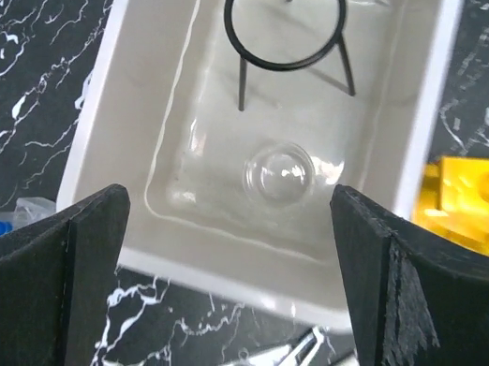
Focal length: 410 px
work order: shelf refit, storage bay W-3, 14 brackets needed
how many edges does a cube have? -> twelve edges
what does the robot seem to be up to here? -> reaching into a bin, maybe to pick something up
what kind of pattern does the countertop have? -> black with white marble-like veins
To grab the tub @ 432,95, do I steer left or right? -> Right
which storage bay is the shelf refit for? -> the shelf refit is for storage bay W-3.
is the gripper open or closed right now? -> it's open
